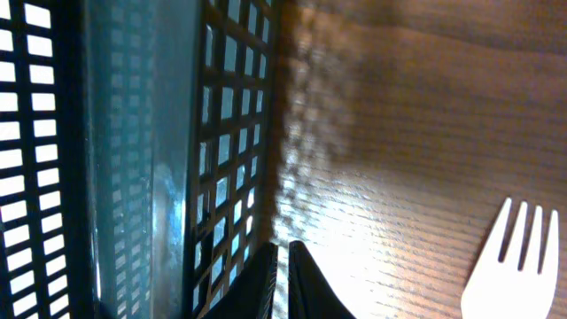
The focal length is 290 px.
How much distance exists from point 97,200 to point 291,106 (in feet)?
0.42

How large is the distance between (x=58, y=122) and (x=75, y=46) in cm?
4.2

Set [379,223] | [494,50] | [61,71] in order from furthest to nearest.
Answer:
[61,71], [379,223], [494,50]

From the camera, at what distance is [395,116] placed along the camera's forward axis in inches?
4.56

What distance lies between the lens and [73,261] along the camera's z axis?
6.63 inches

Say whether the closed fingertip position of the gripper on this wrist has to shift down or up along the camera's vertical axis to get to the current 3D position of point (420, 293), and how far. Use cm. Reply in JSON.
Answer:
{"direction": "down", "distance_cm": 2.5}

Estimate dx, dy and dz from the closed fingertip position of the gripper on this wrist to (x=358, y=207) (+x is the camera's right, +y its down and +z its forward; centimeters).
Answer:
(3.4, -1.3, 3.2)

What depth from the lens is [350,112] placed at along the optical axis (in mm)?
120

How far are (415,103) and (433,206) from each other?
43 mm

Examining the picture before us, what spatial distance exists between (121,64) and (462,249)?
0.18 m

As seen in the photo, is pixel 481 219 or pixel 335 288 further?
pixel 335 288

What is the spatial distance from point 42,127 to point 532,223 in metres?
0.23

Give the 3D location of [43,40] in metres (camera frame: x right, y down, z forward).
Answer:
(-0.121, -0.060, 0.145)

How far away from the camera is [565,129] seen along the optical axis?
0.331 ft

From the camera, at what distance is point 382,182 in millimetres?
122

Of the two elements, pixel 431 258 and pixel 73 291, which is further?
pixel 73 291

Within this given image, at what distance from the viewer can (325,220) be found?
0.433 feet

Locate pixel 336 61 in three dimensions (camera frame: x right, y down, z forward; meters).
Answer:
(0.023, -0.040, 0.118)

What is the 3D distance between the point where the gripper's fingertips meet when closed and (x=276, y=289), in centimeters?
6.0

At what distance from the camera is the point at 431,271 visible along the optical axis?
0.403ft

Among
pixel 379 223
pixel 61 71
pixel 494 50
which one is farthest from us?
pixel 61 71

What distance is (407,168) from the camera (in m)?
0.12

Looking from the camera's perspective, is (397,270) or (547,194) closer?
(547,194)

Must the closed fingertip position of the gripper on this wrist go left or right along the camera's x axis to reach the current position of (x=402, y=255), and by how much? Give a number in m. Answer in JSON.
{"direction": "right", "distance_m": 0.054}

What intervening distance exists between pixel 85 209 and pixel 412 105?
183 mm

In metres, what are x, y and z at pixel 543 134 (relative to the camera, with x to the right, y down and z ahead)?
(0.095, -0.009, 0.103)

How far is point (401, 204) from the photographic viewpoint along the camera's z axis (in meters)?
0.12
